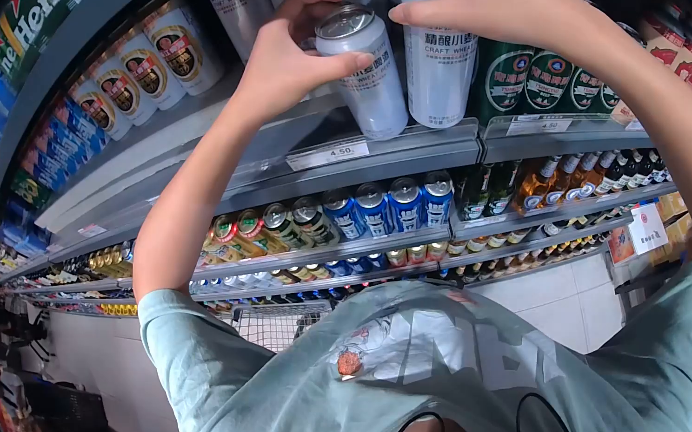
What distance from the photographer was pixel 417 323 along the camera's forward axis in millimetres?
308

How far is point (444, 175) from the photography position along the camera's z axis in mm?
516

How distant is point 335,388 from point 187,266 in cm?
19.9

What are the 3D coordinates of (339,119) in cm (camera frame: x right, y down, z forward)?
(-1.2, -14.2, 40.6)

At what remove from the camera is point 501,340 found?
0.811 ft

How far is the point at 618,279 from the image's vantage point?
3.429ft

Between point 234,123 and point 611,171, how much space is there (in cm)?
78.4

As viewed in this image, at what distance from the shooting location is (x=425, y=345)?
26.5cm

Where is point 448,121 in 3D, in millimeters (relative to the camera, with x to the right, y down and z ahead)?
(104, -101, 273)

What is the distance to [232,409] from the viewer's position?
192 mm

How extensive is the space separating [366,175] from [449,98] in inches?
5.82

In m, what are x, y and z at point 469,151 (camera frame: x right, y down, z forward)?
(0.157, -0.086, 0.338)

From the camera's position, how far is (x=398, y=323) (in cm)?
30.8

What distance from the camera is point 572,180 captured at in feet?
1.654

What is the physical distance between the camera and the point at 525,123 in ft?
0.961

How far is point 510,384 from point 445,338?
93mm

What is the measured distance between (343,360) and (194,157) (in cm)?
23.6

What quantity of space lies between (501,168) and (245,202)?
439 millimetres
